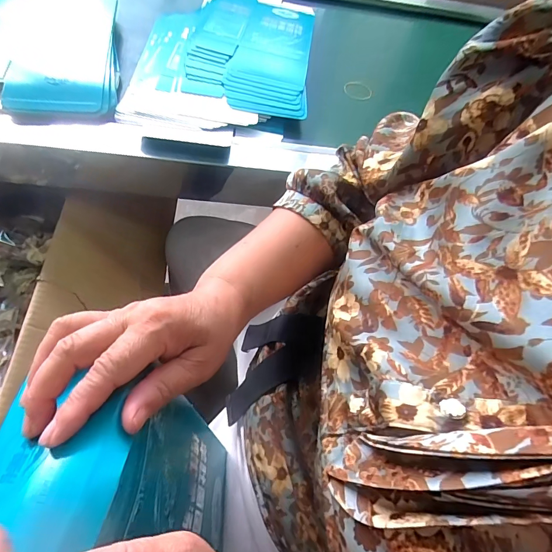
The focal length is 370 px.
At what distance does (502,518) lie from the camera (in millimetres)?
150

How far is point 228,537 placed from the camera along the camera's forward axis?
13.92 inches

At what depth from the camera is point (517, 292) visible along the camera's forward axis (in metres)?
0.182

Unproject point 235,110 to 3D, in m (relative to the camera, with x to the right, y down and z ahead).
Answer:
(-0.065, -0.260, 0.557)

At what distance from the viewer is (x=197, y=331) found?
234 mm

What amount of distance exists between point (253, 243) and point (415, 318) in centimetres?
14.6

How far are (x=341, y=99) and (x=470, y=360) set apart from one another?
2.358 ft

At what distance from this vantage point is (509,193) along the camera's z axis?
193mm

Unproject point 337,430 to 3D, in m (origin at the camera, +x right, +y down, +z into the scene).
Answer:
(0.039, 0.099, 0.246)

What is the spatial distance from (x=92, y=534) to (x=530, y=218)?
10.23 inches

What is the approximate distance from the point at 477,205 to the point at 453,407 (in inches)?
4.10

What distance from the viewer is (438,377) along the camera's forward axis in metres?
0.206

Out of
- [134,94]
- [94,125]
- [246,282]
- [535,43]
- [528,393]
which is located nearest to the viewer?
[528,393]

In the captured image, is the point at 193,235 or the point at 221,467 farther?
the point at 193,235

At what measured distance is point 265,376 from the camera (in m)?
0.363

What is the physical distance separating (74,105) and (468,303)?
0.538 meters

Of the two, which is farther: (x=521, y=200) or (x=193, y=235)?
(x=193, y=235)

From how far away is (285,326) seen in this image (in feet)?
1.243

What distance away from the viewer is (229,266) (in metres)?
0.298

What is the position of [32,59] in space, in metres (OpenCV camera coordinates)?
(-0.522, -0.463, 0.729)

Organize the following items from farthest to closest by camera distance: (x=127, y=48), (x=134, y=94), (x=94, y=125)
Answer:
(x=127, y=48), (x=134, y=94), (x=94, y=125)

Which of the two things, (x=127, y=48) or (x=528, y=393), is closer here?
(x=528, y=393)

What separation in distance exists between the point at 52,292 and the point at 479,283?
484mm
